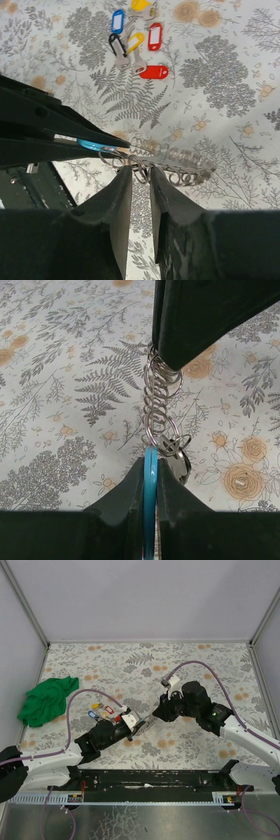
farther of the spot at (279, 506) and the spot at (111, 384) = spot at (111, 384)
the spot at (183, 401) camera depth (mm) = 331
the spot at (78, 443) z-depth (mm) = 323
